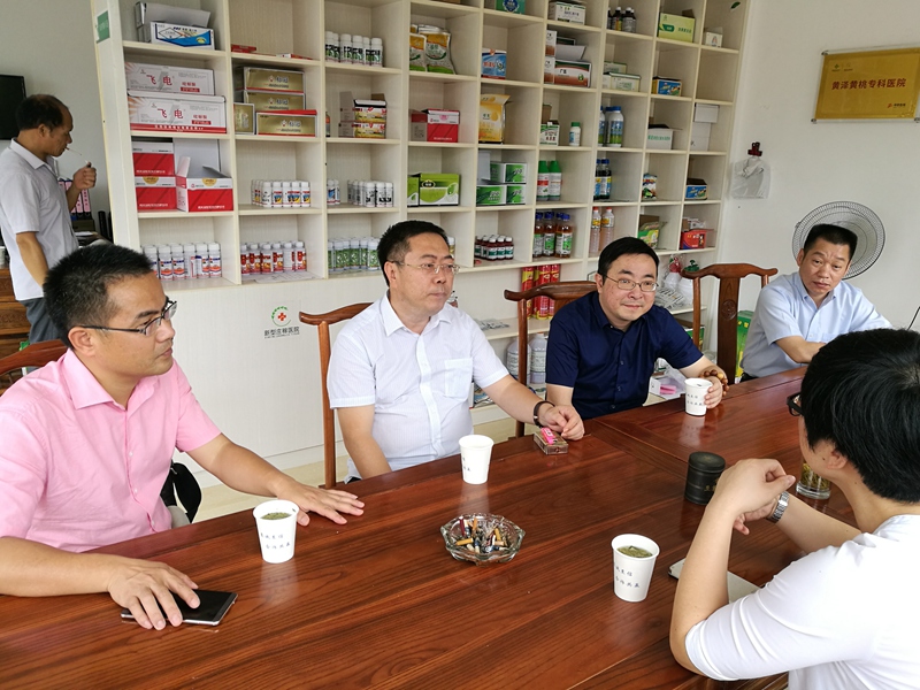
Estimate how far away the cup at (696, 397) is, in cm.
202.6
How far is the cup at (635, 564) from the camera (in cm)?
118.4
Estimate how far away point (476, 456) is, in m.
1.534
